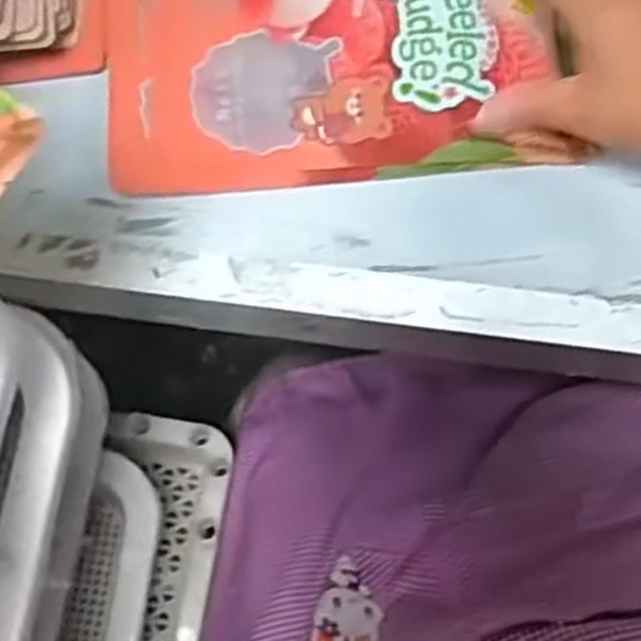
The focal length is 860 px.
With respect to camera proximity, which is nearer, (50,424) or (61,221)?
(50,424)

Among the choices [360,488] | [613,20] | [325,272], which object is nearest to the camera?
[613,20]

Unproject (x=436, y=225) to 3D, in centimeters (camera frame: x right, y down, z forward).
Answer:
(5.7, -4.7, 42.1)

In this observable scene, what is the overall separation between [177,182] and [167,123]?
0.032 m

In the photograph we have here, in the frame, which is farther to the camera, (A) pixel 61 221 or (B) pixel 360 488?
(B) pixel 360 488

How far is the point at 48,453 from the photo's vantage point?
0.384 meters

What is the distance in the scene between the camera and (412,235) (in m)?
0.422

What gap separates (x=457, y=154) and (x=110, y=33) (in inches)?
7.63

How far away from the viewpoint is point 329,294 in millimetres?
415

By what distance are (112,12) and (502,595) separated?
0.351 metres

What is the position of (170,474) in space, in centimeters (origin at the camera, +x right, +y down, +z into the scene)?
(-10.7, 11.0, 62.7)

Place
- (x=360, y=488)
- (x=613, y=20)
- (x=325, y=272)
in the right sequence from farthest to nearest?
(x=360, y=488)
(x=325, y=272)
(x=613, y=20)

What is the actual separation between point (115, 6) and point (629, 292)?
302mm

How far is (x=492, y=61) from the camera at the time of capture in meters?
0.439

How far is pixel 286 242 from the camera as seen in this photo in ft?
1.401

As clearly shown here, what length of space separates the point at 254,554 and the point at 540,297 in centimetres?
24.6

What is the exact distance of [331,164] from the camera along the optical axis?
0.436 metres

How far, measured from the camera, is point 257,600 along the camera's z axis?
505 millimetres

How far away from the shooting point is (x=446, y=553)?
1.525 feet

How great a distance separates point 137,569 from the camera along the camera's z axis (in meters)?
0.546

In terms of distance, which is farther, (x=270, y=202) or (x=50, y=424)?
(x=270, y=202)

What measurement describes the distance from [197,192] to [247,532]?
233 mm

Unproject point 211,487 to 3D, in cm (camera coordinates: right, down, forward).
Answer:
(-7.4, 11.4, 59.5)
